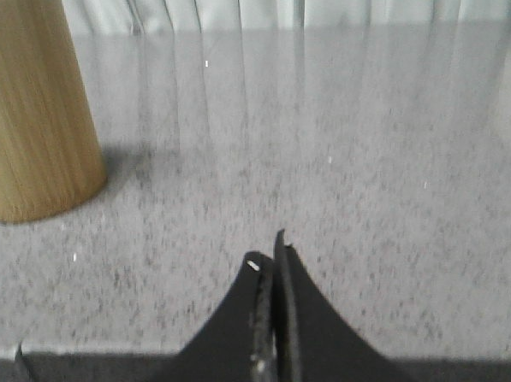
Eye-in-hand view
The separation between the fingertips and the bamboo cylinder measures 20 cm.
